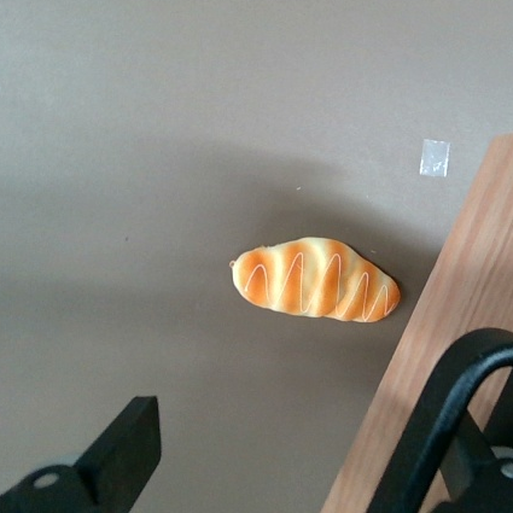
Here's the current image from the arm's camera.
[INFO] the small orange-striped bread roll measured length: 13.6 centimetres.
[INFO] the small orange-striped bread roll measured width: 6.0 centimetres.
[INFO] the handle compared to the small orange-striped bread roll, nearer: The handle.
